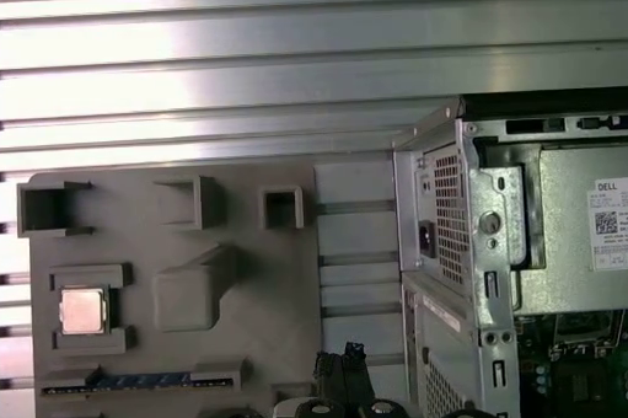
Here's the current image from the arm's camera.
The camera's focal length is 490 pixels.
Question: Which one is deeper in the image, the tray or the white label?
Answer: The tray.

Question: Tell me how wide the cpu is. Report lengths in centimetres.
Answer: 3.5 centimeters.

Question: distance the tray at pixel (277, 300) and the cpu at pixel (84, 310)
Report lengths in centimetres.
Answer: 14.2 centimeters.

